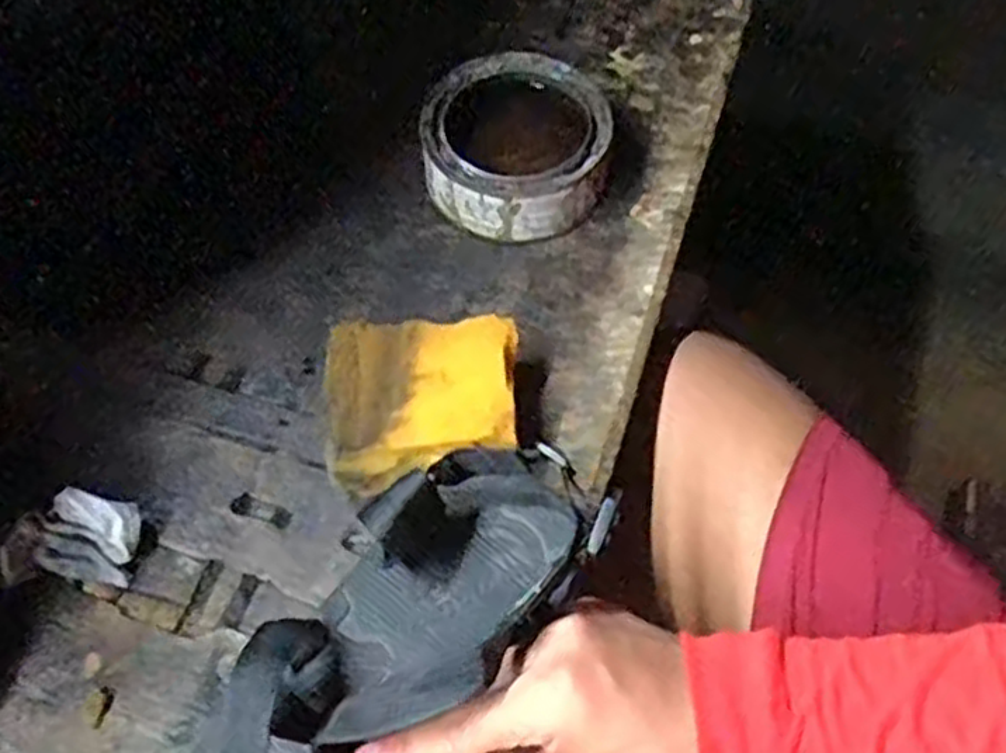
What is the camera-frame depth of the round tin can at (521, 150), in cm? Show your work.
Edges: (418, 134), (614, 134)
Actual size parallel to the image plane ~ 10.9 cm
Apparent size = 614 - 418 = 196 px
Focal length ~ 920 px
Depth = focal length * actual size / apparent size = 920 * 10.9 / 196 = 51.2 cm
